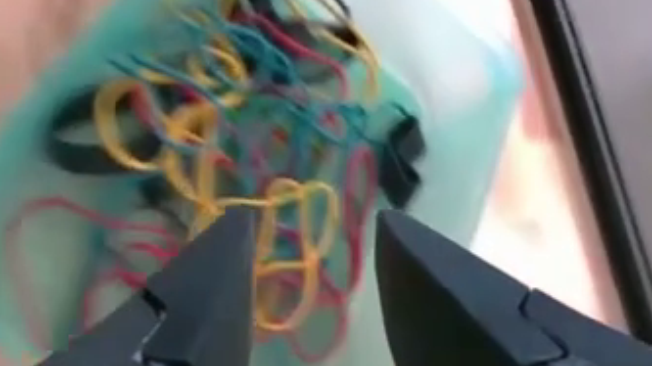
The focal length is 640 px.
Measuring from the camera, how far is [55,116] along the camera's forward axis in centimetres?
26.2

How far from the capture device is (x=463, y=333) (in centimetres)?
7.7

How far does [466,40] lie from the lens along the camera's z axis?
0.349m

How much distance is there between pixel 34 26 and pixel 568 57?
35.8 cm

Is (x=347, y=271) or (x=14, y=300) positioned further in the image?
(x=347, y=271)

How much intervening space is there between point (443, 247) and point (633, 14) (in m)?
2.548

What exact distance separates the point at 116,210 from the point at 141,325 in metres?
0.217

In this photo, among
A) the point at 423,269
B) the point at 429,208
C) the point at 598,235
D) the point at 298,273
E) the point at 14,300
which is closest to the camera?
the point at 423,269

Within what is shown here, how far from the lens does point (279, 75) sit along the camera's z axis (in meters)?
0.307

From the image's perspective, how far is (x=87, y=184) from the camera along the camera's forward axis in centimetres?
26.7

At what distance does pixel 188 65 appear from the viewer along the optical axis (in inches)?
11.14

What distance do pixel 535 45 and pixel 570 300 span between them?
0.181 meters

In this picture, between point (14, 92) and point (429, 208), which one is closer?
point (14, 92)

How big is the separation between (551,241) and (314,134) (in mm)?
190

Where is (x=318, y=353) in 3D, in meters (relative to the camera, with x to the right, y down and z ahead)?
(-0.004, 0.079, 0.305)

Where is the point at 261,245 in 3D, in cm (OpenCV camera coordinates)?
(-2.9, 2.7, 27.9)

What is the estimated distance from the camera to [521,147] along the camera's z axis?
43.1 centimetres

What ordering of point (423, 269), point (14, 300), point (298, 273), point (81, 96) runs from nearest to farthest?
point (423, 269)
point (14, 300)
point (81, 96)
point (298, 273)

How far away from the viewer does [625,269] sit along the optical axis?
438mm

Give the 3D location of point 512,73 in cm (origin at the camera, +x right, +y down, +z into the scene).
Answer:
(9.8, -5.9, 34.7)

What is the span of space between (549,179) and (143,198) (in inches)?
10.95

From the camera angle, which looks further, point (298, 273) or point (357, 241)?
point (357, 241)

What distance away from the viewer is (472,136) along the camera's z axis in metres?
0.385
